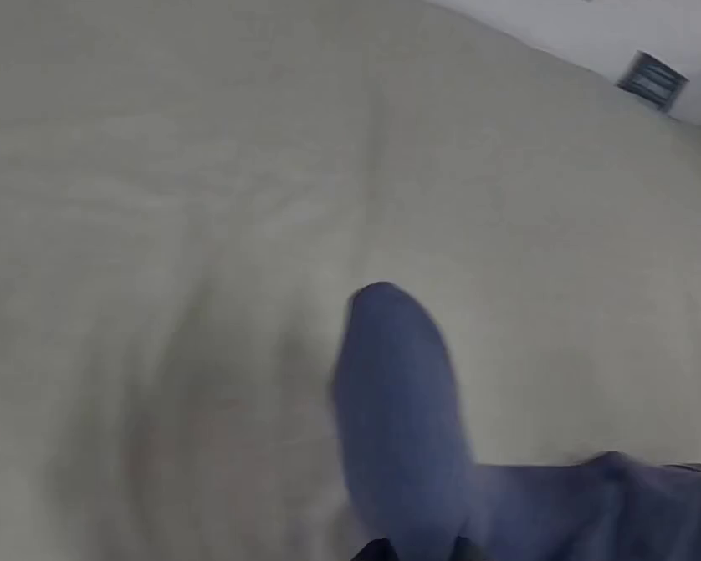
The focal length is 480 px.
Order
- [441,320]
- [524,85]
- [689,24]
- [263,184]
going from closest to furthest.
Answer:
[441,320]
[263,184]
[524,85]
[689,24]

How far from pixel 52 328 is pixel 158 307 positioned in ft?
0.24

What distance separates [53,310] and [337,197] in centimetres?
24.0

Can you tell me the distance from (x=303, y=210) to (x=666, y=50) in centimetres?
117.1

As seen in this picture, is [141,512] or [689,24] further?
[689,24]

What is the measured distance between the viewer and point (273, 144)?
0.43 m

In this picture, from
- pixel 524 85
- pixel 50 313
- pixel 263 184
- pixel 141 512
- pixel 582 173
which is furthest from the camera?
pixel 524 85

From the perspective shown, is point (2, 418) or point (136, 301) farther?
point (136, 301)

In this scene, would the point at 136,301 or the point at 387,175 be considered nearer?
the point at 136,301

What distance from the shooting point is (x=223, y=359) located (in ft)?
0.95

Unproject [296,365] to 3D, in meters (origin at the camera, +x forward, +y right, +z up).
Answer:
(0.302, -0.035, -0.054)

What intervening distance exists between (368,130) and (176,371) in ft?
1.06

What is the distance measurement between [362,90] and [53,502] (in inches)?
19.95

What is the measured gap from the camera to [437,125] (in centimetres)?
54.2

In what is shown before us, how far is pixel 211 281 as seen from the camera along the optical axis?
1.060 feet

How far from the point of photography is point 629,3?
906 mm

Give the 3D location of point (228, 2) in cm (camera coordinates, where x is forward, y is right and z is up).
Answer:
(62.5, -18.9, 41.0)

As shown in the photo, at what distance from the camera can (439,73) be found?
25.76 inches

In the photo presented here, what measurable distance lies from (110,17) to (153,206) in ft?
1.21

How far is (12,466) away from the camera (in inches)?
8.36

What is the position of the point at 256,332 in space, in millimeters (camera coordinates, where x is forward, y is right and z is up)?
(309, -62, -33)

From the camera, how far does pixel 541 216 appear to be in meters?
0.49

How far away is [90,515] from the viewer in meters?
0.21
